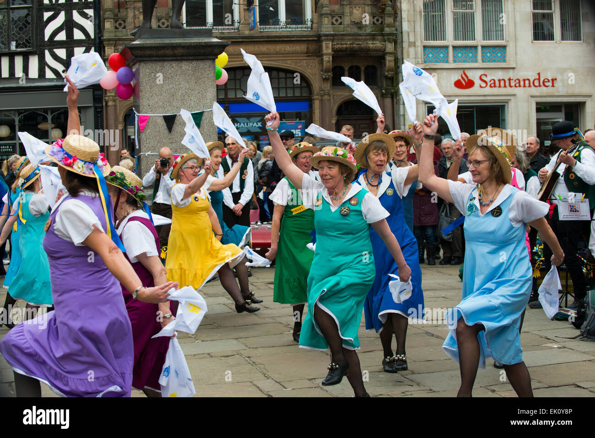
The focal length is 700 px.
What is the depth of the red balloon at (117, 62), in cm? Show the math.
Edge pixels: (111, 53), (121, 68)
Real size ≈ 24.3 cm
Size in pixels = √((121 − 111)² + (68 − 53)²) = 18 px
Distance from the camera = focal length × real size / size in pixels = 700 × 24.3 / 18 = 945.0 cm
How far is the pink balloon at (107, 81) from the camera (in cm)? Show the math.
Edge pixels: (99, 82), (118, 82)
Real size ≈ 27.4 cm
Size in pixels = 118 − 99 = 19 px
Distance from the camera = focal length × real size / size in pixels = 700 × 27.4 / 19 = 1009.5 cm
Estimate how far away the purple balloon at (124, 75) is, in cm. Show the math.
Edge pixels: (124, 66), (124, 84)
Real size ≈ 25.4 cm
Size in pixels = 84 − 66 = 18 px
Distance from the camera = focal length × real size / size in pixels = 700 × 25.4 / 18 = 987.8 cm
